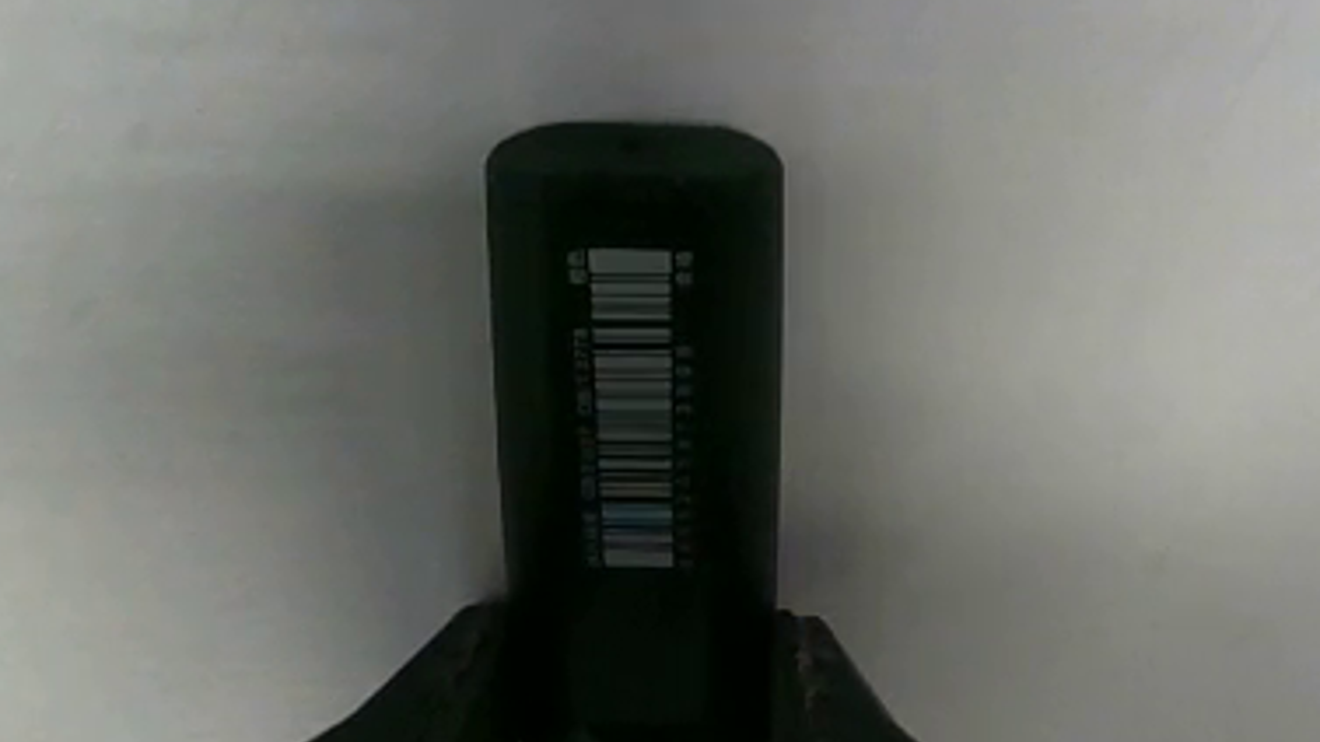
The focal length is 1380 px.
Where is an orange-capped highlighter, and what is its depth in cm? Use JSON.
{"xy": [631, 232], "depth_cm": 11.2}
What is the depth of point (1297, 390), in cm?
14.2
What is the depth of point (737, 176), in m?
0.111
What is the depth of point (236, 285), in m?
0.120
